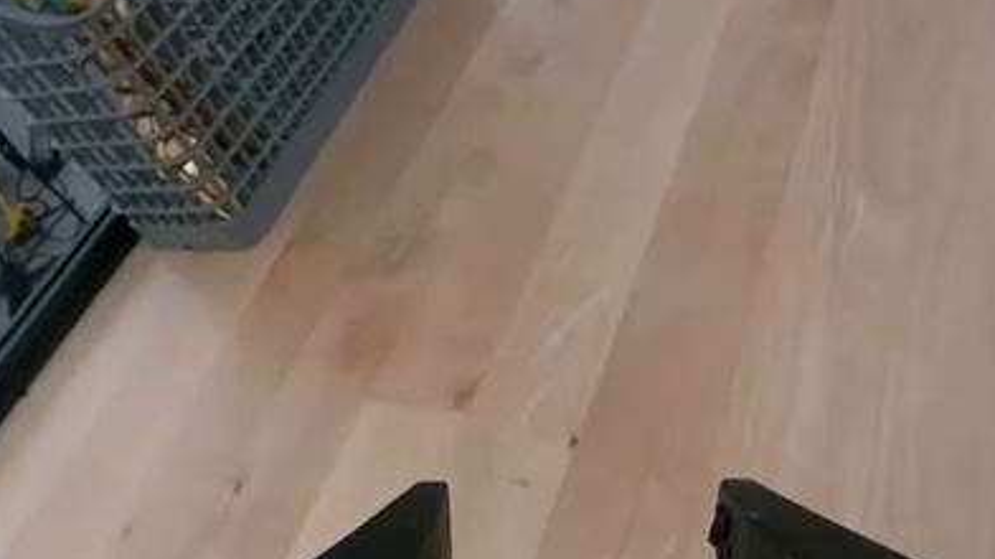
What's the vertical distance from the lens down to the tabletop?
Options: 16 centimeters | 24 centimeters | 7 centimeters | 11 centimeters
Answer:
24 centimeters
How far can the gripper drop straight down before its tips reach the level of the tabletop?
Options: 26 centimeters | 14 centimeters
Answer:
14 centimeters
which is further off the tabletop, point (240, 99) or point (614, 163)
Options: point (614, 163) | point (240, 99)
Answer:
point (240, 99)
